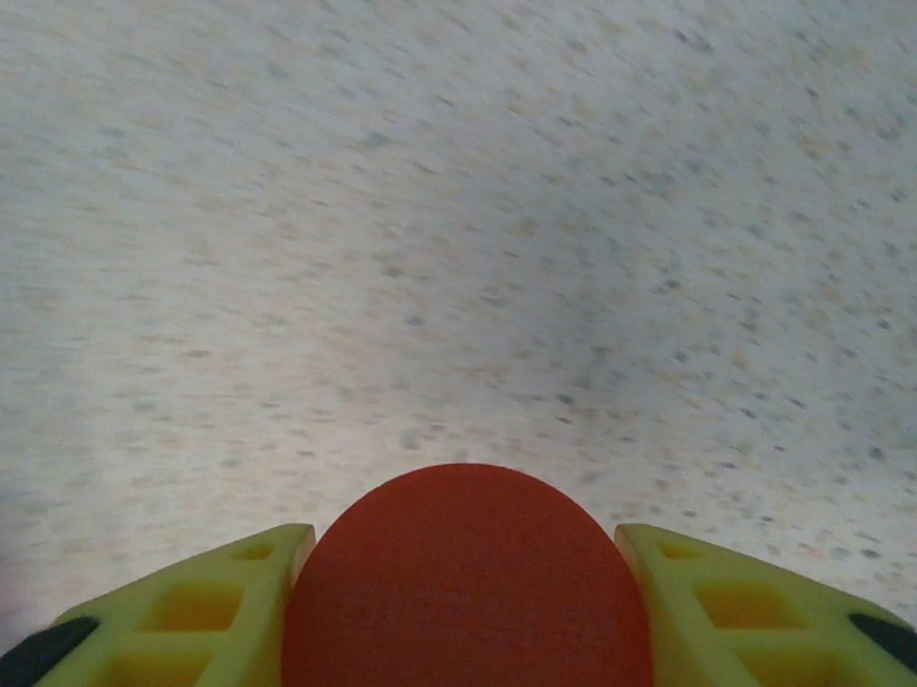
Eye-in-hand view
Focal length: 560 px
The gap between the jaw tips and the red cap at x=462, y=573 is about 1.8 centimetres.
